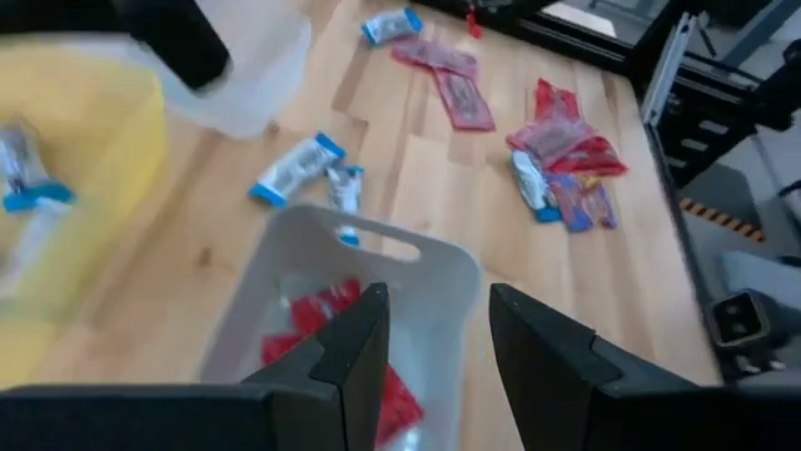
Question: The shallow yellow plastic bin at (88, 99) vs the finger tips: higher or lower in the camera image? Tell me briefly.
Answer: In the camera image, the shallow yellow plastic bin at (88, 99) appears higher than the finger tips.

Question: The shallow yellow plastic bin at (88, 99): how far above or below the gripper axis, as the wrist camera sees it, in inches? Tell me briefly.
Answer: Roughly 1.7 inches up.

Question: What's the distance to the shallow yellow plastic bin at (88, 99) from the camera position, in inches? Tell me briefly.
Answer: It's roughly 12.5 inches from the lens.

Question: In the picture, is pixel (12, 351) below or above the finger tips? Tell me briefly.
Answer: Pixel (12, 351) appears below the finger tips in the picture.

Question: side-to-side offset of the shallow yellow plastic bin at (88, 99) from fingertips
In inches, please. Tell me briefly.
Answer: For the shallow yellow plastic bin at (88, 99): 10.3 inches to the left.

